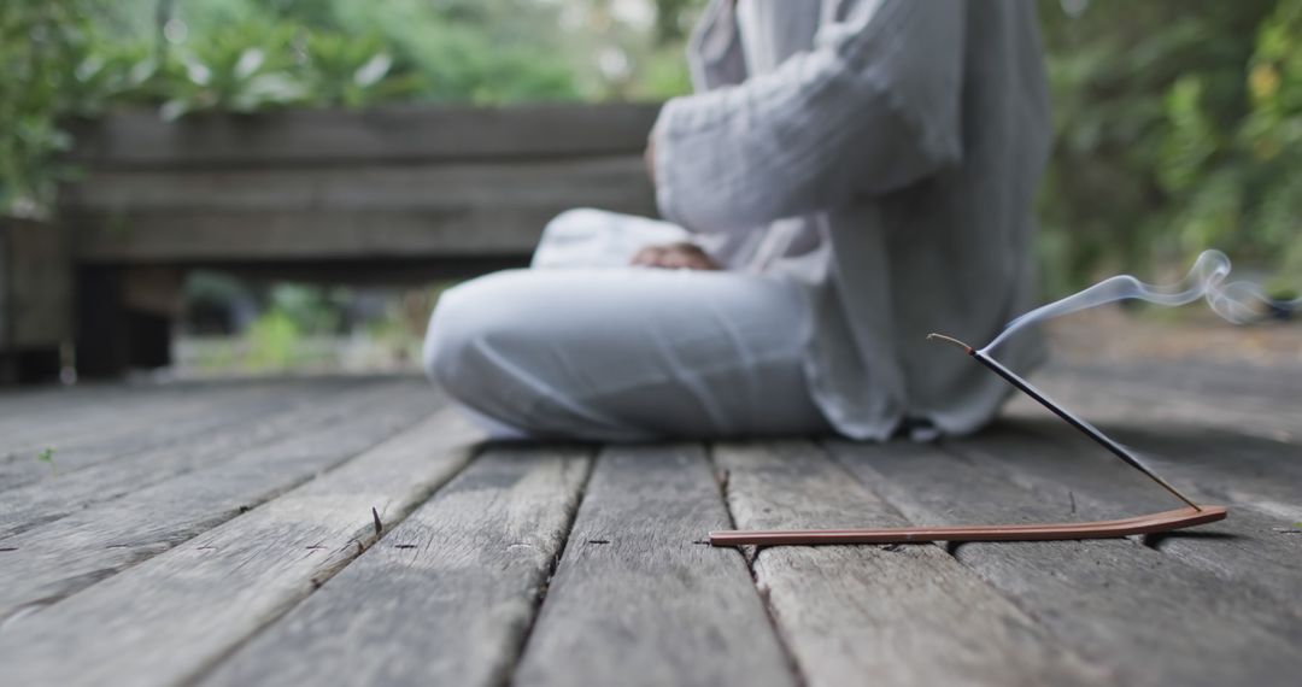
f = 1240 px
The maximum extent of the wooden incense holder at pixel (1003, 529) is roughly 243 millimeters.
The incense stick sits 567 millimeters from the camera.
